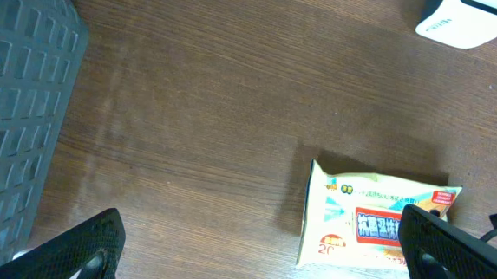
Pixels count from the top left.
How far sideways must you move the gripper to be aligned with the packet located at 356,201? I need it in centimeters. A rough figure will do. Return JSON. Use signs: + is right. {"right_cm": 12}
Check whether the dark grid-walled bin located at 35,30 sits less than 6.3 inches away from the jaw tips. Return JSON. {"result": false}
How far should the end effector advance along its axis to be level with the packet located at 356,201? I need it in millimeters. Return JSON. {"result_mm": 214}
